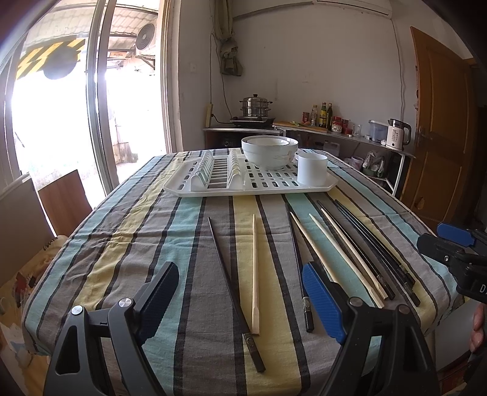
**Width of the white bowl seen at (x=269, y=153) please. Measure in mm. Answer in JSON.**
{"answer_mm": 133}

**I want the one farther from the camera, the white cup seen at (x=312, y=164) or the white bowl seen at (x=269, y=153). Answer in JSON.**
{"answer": "white bowl"}

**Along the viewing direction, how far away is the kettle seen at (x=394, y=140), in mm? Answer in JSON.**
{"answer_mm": 970}

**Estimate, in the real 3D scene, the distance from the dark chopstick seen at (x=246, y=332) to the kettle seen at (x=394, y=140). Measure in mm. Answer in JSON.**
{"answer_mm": 1557}

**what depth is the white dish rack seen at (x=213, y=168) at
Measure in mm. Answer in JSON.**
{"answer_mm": 507}

